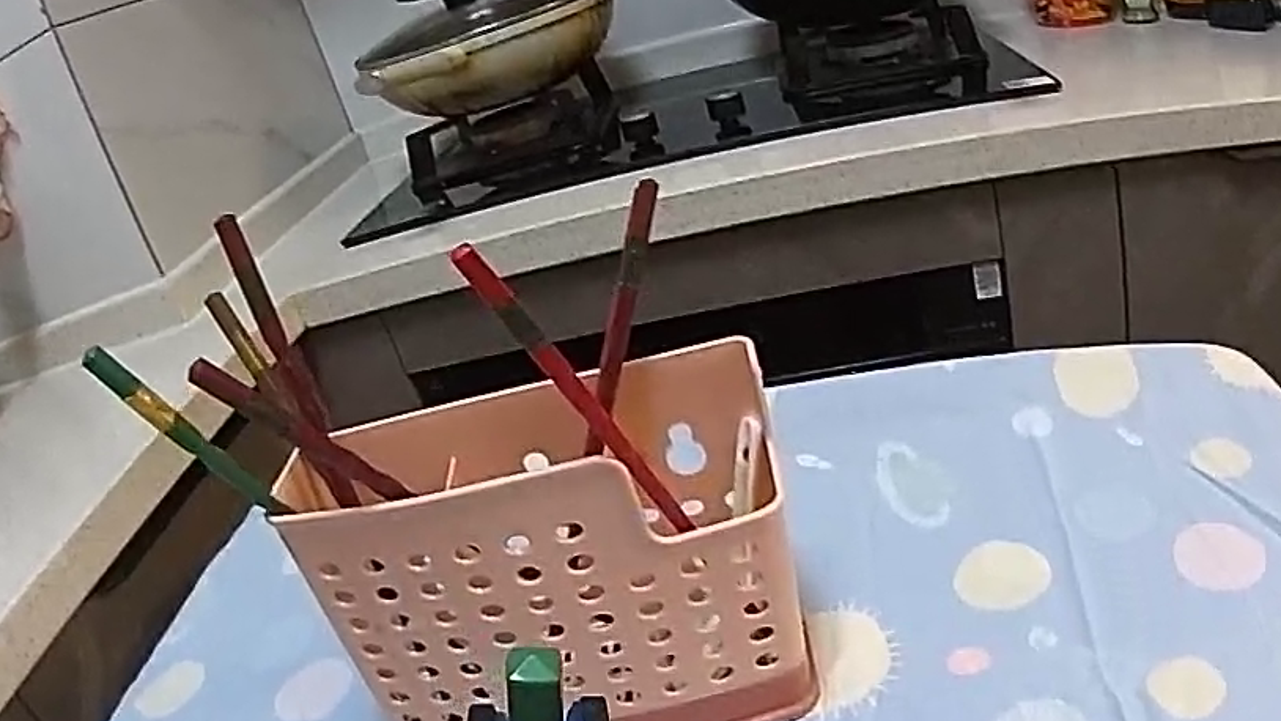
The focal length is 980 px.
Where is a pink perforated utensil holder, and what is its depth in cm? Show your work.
Position in the image: (688, 628)
Edge pixels: (333, 627), (785, 525)
Size in pixels = √((785 − 333)² + (627 − 525)²) = 463 px
Real size ≈ 17.8 cm
Distance = focal length × real size / size in pixels = 980 × 17.8 / 463 = 37.7 cm
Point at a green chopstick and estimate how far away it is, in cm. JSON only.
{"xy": [172, 428], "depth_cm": 31.5}
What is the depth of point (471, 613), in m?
0.361
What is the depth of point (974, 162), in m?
0.739
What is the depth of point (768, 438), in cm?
36.1
